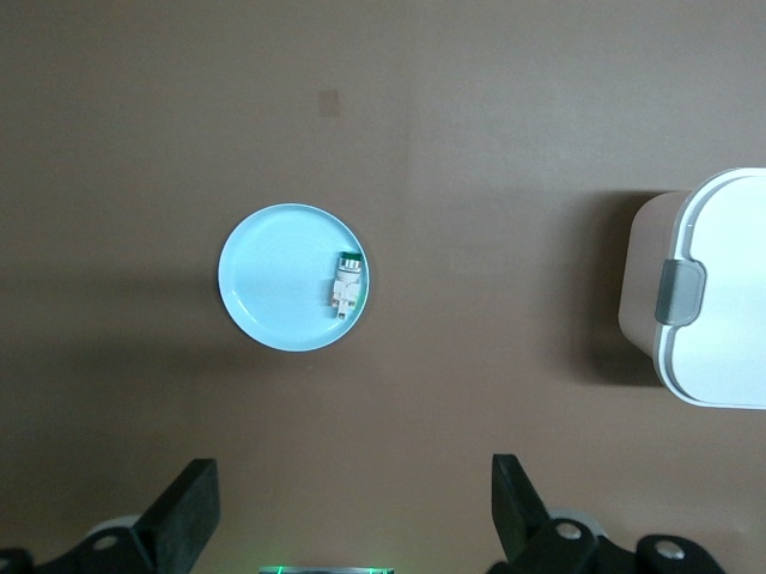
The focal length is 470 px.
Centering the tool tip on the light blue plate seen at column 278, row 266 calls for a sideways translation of 126 mm to the left.
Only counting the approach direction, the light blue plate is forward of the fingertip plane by 424 mm.
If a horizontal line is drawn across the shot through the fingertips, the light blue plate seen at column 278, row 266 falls above it.
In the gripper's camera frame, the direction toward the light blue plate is up.
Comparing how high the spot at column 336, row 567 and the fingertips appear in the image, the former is lower.
